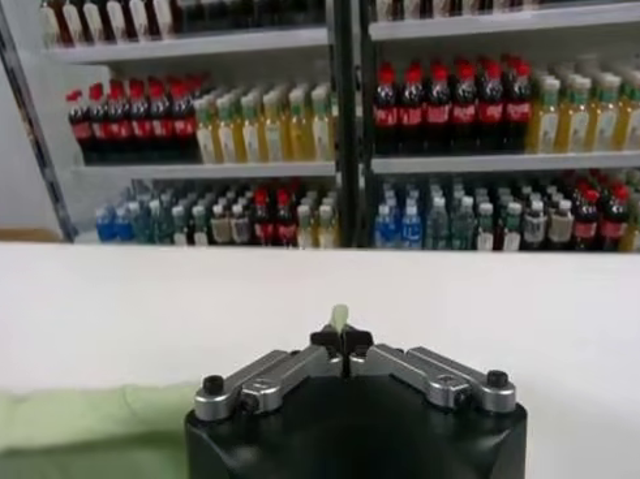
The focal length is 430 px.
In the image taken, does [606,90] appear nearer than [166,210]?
Yes

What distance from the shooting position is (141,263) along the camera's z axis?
0.603 meters

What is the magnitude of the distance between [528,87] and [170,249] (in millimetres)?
1005

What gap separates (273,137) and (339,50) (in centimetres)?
33.8

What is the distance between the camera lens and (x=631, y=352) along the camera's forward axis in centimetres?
37.6

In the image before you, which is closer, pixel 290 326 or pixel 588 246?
pixel 290 326

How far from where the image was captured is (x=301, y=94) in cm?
125.5

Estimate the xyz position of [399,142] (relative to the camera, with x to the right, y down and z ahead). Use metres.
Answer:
(0.230, -0.281, 1.248)

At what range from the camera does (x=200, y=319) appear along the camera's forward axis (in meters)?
0.474

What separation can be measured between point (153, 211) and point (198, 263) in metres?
0.968

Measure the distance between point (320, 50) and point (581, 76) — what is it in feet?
2.596

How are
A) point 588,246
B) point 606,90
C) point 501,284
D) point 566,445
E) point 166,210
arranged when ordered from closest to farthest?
point 566,445 → point 501,284 → point 606,90 → point 588,246 → point 166,210

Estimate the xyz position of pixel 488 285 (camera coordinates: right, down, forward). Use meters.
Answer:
(0.191, 0.053, 0.486)

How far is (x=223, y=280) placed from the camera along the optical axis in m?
0.545

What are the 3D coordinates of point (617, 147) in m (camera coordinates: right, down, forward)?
(0.799, -0.247, 1.135)

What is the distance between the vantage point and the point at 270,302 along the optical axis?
491mm

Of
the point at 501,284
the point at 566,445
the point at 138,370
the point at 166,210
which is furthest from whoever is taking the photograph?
the point at 166,210

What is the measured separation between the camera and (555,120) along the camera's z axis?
113.9cm

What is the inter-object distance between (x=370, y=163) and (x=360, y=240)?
0.234 metres

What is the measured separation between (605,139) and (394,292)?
0.990 metres

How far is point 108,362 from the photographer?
0.421m

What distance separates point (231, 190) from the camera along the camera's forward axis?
1.573 m

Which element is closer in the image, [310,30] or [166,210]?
[310,30]
